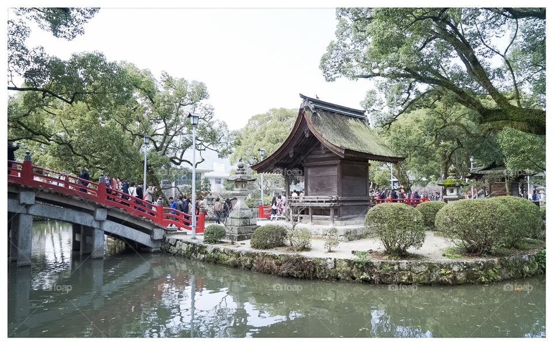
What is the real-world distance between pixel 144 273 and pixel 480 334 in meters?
9.58

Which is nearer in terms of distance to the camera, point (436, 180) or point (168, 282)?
point (168, 282)

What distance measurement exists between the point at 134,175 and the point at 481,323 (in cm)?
1715

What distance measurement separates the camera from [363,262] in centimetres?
951

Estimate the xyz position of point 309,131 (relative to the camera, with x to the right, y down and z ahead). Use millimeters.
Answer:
(1379, -1745, 14516)

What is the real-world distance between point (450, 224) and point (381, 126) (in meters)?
13.4

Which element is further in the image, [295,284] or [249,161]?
[249,161]

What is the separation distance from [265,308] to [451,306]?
405cm

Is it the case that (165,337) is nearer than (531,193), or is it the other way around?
(165,337)

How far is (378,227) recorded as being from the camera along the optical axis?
10008 millimetres

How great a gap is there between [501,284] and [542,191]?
3206 centimetres

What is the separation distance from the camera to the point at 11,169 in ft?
38.4

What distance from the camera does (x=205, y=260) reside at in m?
13.0

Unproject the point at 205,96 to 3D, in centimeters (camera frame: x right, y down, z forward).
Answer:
(-532, -575, 2581)

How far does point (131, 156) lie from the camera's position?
54.1ft

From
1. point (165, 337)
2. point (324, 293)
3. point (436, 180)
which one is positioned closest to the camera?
point (165, 337)

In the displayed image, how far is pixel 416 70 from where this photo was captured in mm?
14766

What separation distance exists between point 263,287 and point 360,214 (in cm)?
758

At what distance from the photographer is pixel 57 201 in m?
13.0

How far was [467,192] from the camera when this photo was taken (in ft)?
94.4

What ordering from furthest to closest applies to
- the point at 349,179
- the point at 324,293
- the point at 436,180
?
the point at 436,180
the point at 349,179
the point at 324,293

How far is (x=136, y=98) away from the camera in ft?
79.4

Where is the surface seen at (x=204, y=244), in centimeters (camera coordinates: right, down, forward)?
(-281, 281, 1341)
